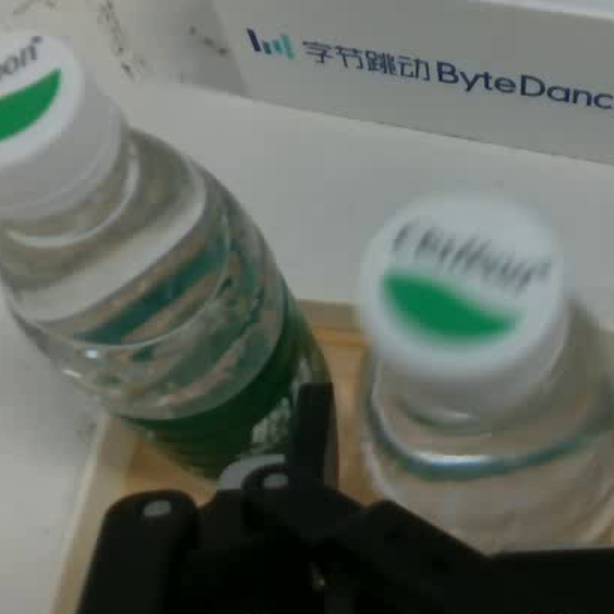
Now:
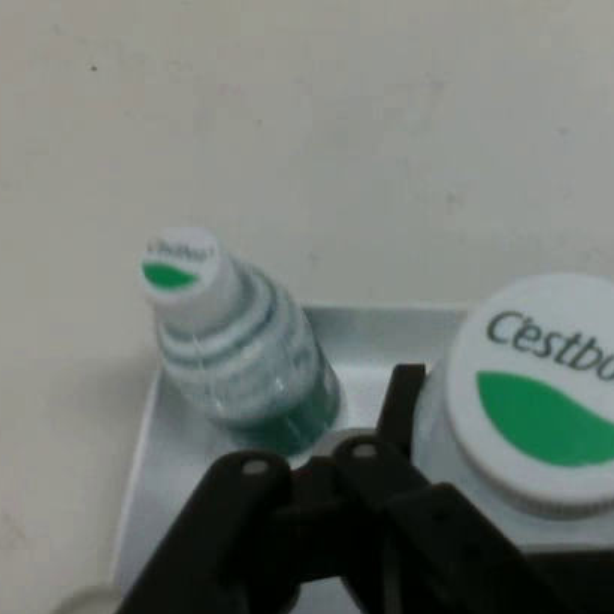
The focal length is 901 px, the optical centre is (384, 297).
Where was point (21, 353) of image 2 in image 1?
out of view
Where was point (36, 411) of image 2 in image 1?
out of view
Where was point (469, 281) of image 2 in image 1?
out of view
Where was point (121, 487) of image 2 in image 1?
out of view
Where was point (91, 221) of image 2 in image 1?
out of view
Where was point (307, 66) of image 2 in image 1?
out of view
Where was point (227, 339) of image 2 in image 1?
out of view
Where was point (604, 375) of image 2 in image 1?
moved
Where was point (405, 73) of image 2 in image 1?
out of view
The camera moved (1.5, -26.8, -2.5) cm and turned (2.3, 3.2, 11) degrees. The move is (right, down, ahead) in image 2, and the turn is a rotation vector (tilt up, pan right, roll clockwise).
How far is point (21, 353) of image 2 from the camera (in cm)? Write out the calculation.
Same point in image 1: out of view, so can't triangulate
Estimated depth ≈ 52.5 cm
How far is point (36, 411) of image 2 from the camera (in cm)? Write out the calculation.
Same point in image 1: out of view, so can't triangulate
Estimated depth ≈ 50.7 cm
